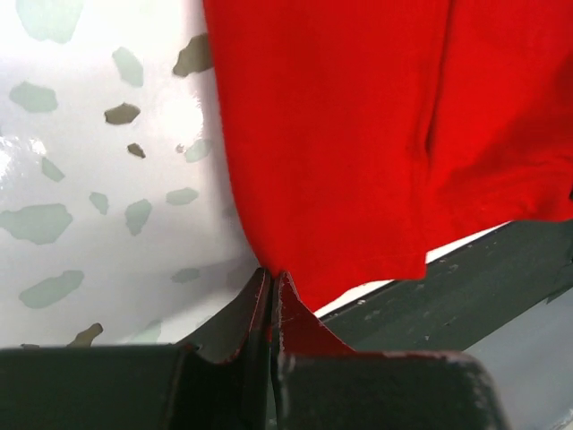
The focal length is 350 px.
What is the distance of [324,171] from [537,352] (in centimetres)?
39.2

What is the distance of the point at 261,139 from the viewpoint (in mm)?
133

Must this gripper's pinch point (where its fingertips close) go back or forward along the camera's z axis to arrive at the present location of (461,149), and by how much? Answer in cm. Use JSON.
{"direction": "forward", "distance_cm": 3.5}

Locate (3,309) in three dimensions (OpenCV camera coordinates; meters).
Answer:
(-0.099, 0.031, 0.118)

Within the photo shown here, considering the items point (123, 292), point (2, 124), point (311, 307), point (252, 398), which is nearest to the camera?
point (252, 398)

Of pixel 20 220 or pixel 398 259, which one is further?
pixel 398 259

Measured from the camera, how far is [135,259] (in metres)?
0.133

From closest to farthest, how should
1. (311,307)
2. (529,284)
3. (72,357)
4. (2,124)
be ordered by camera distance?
(72,357) < (2,124) < (311,307) < (529,284)

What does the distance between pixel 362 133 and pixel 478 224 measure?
0.112 meters

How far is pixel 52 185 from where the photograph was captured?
0.110 m

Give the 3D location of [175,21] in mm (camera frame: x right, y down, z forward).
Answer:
(-36, -60, 106)

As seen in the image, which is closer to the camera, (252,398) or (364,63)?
(252,398)

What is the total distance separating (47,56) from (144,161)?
0.039 meters

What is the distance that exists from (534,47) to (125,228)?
0.210 metres

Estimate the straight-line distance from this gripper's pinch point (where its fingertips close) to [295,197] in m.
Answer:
0.035

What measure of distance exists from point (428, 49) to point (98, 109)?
13.1 centimetres

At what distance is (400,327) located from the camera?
0.773 feet

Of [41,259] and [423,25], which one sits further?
[423,25]

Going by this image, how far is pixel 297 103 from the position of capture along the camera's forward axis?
134 mm

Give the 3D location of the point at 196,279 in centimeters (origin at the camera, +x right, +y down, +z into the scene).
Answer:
(-4.1, 2.7, 14.9)

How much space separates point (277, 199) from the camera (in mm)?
147

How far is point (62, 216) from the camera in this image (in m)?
0.115

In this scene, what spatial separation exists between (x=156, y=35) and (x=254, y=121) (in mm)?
41

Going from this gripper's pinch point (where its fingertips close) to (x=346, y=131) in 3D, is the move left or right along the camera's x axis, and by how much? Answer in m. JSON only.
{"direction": "right", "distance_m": 0.031}

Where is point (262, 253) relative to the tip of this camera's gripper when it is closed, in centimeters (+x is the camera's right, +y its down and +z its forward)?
(-0.5, -0.9, 0.6)

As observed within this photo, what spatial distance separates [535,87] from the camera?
0.187 m

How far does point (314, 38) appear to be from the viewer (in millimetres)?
126
